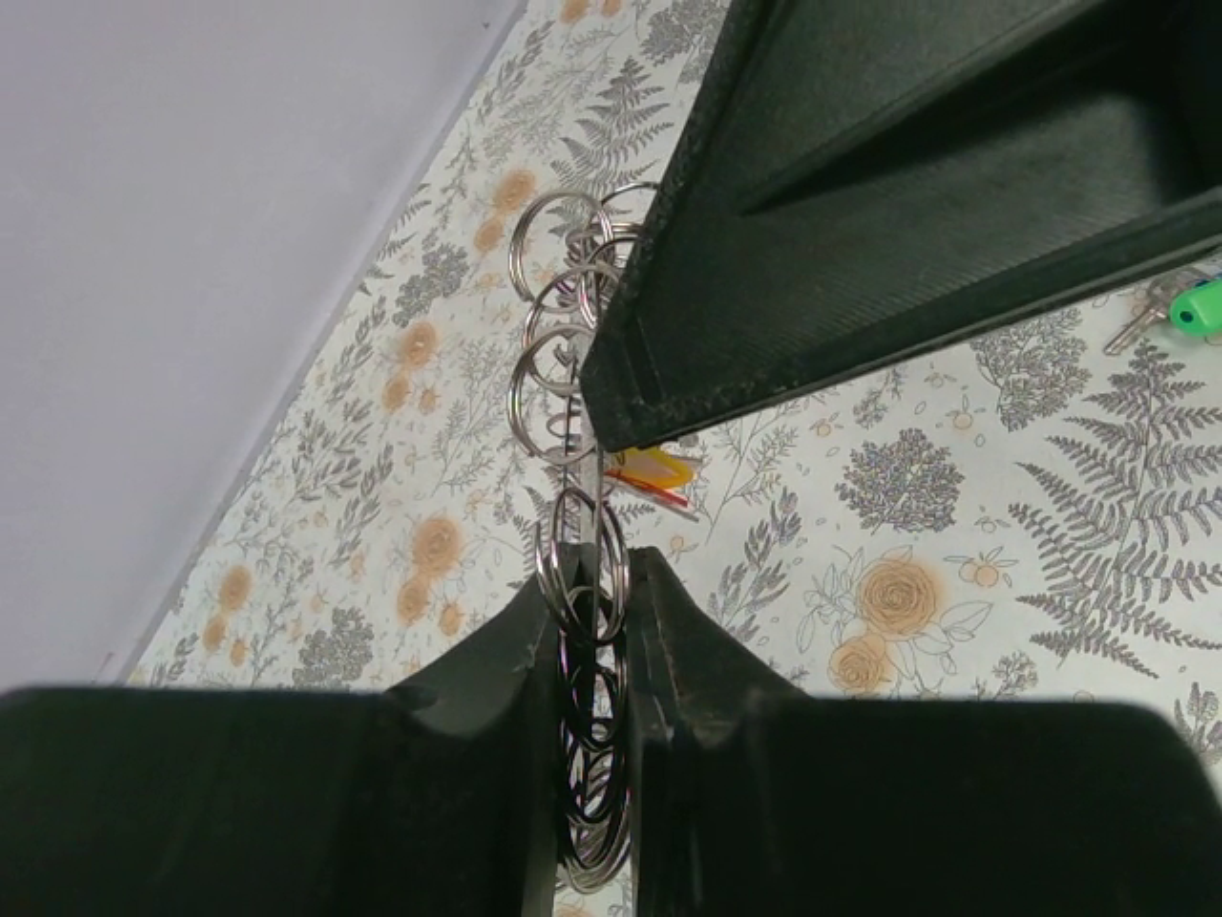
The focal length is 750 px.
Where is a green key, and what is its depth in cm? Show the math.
Position in the image: (1194, 314)
Edges: (1195, 287), (1195, 335)
Size in pixels = 335 - 287 = 48 px
True size ~ 2.2 cm
Distance from the camera = focal length * true size / size in pixels = 750 * 2.2 / 48 = 34.4 cm
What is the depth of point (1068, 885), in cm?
2.9
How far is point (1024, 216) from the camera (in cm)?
7.5
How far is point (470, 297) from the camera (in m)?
0.585
